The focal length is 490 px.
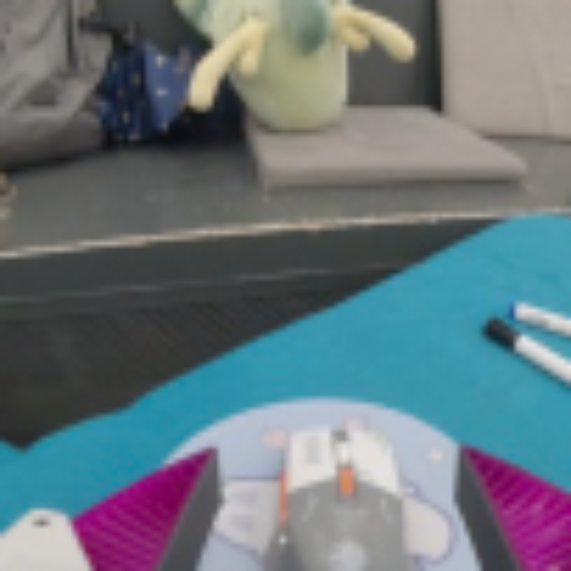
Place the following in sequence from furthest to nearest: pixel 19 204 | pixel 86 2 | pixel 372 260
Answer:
pixel 86 2 → pixel 19 204 → pixel 372 260

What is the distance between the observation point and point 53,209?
0.659 m

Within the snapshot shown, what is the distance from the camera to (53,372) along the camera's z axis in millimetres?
613

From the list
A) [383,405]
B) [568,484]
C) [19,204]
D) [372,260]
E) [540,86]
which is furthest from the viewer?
[540,86]

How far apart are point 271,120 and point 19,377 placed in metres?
0.588

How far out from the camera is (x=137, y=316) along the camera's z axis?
1.968 ft

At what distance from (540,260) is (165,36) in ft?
2.874

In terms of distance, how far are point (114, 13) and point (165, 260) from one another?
26.87 inches

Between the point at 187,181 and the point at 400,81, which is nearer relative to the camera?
the point at 187,181

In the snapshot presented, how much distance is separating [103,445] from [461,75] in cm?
106.8

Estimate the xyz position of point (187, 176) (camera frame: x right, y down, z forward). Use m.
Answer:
(-0.160, -0.174, 0.766)

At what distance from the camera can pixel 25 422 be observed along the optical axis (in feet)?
2.093

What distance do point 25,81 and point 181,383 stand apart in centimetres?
75.6

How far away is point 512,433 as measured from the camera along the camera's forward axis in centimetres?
28.8

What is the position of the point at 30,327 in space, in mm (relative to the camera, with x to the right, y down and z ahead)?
(-336, 56, 580)

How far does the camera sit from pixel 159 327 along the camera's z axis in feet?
2.009

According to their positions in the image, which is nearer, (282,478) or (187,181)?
(282,478)

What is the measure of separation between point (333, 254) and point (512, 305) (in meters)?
0.261

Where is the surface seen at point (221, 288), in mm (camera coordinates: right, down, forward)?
(-80, 4, 604)

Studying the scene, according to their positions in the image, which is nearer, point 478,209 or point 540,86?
point 478,209

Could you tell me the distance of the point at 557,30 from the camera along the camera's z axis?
3.304ft

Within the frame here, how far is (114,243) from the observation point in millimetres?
557

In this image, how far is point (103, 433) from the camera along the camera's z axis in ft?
0.990
